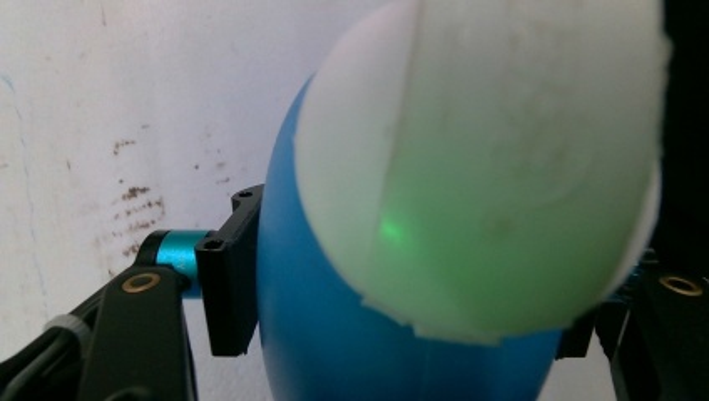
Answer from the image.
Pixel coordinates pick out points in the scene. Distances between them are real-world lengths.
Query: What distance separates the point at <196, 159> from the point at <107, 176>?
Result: 5.6 cm.
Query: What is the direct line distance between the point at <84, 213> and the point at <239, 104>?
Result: 11.6 cm.
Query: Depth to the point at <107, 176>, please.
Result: 22.5 cm.
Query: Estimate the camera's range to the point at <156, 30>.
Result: 24.8 cm.
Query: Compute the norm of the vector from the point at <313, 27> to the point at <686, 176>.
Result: 27.1 cm.
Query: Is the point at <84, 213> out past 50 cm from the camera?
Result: No.
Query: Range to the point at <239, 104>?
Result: 23.7 cm.
